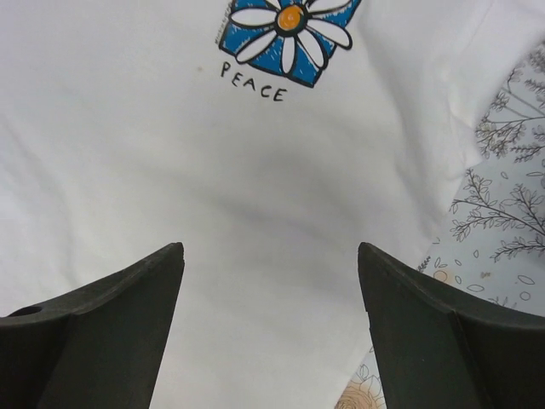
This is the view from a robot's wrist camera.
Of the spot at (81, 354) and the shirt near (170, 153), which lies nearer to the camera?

spot at (81, 354)

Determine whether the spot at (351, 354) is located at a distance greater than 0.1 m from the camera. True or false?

true

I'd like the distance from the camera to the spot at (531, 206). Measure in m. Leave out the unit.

0.216

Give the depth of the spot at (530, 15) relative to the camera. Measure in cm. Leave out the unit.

20.1

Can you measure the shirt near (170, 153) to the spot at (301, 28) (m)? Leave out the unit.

0.125

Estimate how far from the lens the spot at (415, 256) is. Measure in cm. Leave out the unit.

23.0

